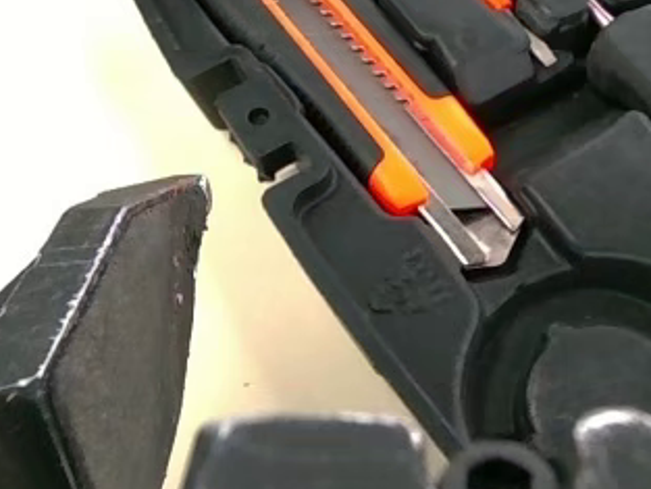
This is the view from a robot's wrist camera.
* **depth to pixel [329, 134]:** 0.19 m
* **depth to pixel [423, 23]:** 0.20 m
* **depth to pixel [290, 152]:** 0.18 m
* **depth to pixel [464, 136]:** 0.18 m
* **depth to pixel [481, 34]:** 0.19 m
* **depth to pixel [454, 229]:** 0.18 m
